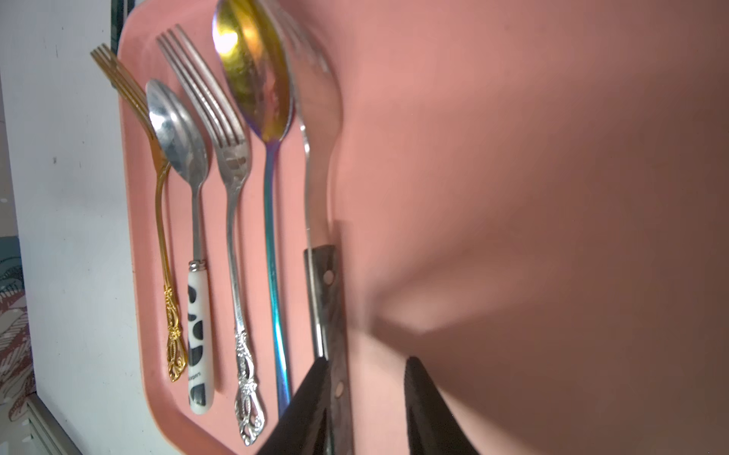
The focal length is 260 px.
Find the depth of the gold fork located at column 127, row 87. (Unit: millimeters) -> 159 mm
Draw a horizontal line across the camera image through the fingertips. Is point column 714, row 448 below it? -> Yes
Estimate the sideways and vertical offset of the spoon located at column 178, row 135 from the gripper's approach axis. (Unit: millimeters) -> Left by 105 mm; up by 66 mm
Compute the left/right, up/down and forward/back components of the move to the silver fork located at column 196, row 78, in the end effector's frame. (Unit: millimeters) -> Left by 88 mm; up by 92 mm; forward by 86 mm
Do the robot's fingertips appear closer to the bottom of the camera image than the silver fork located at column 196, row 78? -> Yes
